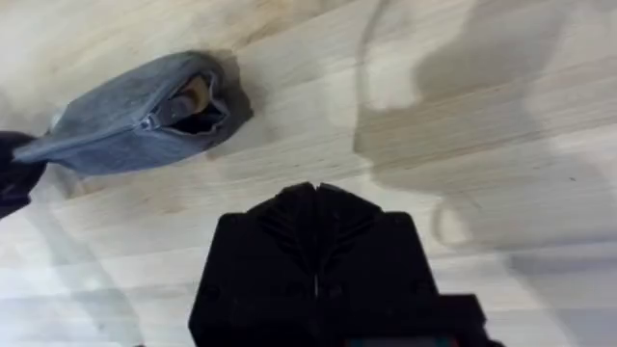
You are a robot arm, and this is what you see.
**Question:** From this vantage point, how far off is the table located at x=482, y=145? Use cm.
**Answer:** 27cm

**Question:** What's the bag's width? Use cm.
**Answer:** 9cm

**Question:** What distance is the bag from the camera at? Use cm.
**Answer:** 27cm

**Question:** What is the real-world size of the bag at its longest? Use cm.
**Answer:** 18cm

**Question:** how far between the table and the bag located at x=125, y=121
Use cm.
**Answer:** 28cm

